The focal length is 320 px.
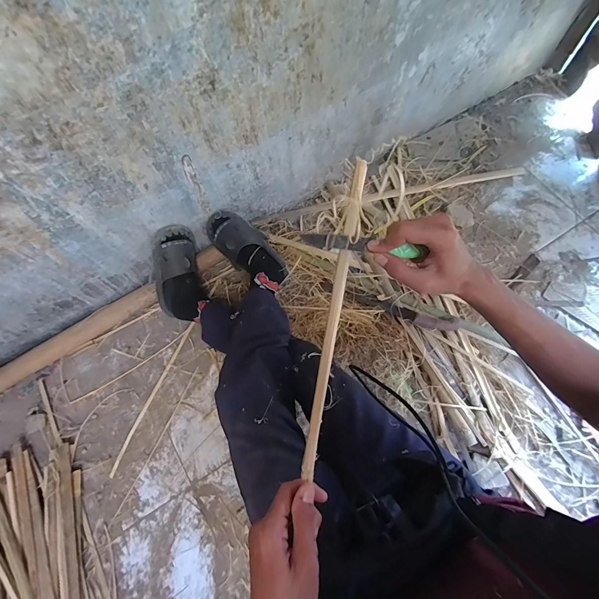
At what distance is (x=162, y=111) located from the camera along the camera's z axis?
657 millimetres

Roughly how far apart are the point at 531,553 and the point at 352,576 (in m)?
0.187

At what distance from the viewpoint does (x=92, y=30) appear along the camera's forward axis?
0.499 metres

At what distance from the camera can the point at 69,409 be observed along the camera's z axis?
0.986 metres

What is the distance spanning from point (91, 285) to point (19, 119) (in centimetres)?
51.5

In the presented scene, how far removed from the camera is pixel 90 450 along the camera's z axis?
0.944 metres

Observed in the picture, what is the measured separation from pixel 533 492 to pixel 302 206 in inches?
43.53

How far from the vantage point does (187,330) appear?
3.421 feet

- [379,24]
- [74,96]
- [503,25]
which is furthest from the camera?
[503,25]

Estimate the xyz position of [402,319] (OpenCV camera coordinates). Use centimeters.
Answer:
(30.9, 5.9, 97.3)

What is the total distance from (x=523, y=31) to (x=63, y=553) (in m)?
2.151

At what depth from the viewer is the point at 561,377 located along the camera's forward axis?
400 mm

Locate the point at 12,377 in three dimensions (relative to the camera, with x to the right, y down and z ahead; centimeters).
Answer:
(-86.7, 23.4, 98.1)

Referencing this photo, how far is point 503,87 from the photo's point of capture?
136.2 centimetres

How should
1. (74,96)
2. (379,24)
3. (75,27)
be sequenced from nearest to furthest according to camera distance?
(75,27)
(74,96)
(379,24)

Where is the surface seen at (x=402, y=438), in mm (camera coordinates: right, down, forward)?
(195, 264, 614)

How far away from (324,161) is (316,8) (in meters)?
0.447

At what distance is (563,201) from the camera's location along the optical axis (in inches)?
46.72

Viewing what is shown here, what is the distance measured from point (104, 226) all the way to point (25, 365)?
56.4 cm

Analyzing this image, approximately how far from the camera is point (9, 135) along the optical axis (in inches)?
21.59

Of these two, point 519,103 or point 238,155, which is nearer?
point 238,155

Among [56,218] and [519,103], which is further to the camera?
[519,103]
